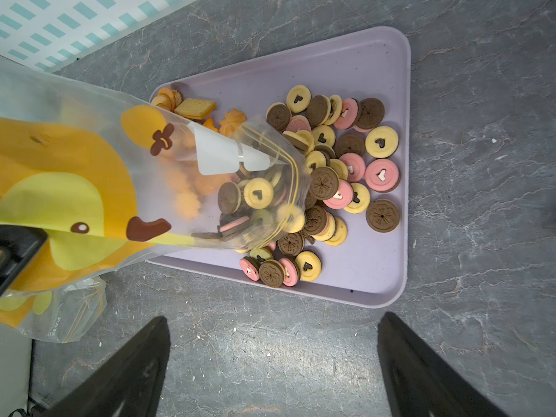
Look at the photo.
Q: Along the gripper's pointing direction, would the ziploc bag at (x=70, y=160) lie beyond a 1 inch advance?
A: Yes.
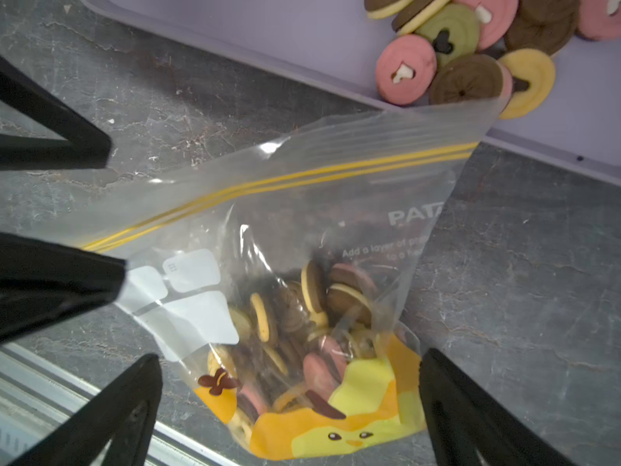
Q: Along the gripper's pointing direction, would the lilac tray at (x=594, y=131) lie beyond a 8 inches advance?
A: No.
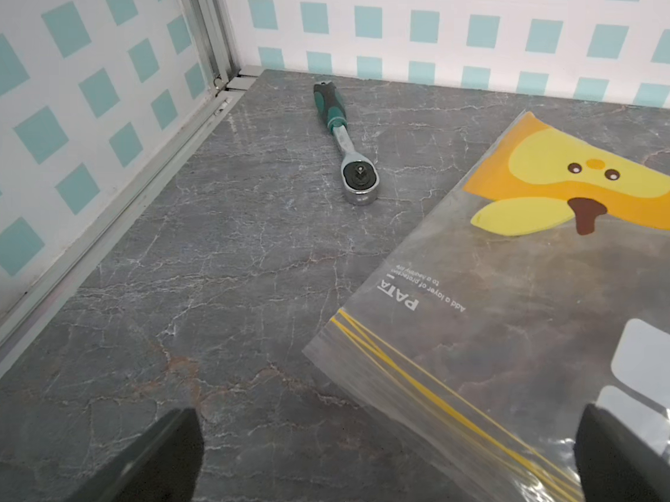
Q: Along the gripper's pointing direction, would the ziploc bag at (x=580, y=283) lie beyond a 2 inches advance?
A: Yes.
